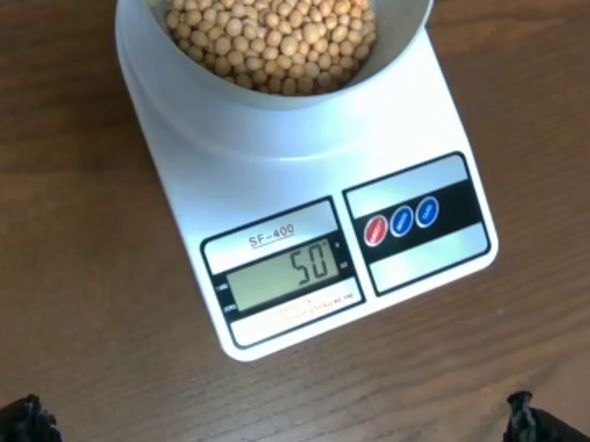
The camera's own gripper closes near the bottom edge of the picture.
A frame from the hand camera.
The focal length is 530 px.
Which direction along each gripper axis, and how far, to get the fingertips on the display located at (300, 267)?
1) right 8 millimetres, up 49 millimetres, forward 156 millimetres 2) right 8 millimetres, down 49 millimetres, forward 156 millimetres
2
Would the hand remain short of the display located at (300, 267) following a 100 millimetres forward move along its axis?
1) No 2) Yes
2
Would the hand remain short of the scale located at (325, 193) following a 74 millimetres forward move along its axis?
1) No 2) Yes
2
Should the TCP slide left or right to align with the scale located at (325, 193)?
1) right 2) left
1
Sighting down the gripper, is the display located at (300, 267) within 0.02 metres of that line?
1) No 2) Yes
1
